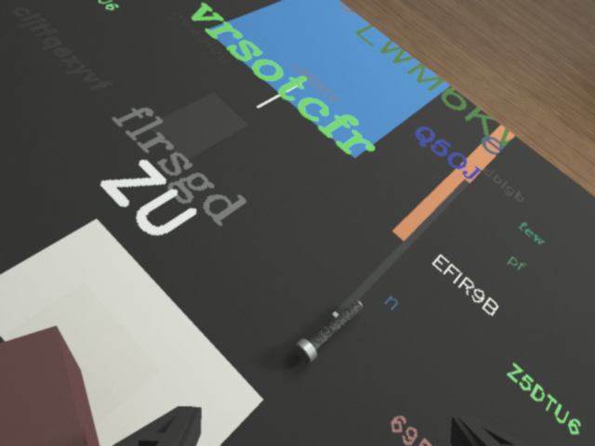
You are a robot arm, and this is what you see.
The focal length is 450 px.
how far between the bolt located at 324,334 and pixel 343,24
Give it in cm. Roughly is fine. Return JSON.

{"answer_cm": 24}

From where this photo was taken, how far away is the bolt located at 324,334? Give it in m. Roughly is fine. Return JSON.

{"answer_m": 0.19}

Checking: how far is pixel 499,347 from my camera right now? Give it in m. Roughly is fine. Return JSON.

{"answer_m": 0.22}

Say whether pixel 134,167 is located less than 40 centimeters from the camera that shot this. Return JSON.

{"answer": true}

